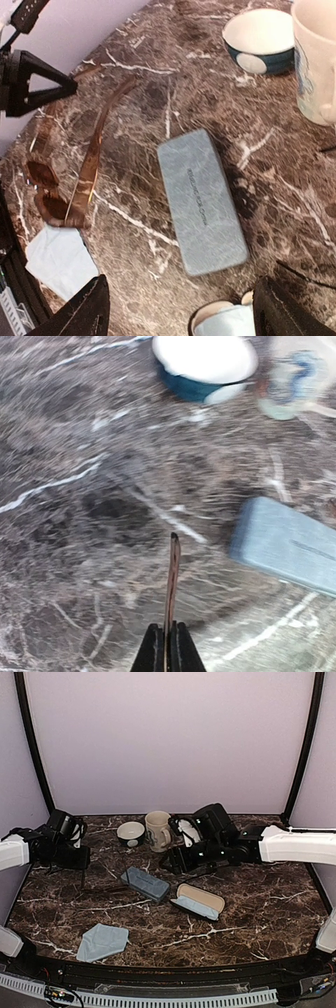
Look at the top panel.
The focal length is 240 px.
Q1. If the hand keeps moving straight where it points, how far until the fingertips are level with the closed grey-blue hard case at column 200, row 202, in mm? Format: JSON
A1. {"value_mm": 146}

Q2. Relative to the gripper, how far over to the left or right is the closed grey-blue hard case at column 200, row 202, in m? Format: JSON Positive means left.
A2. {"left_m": -0.020}

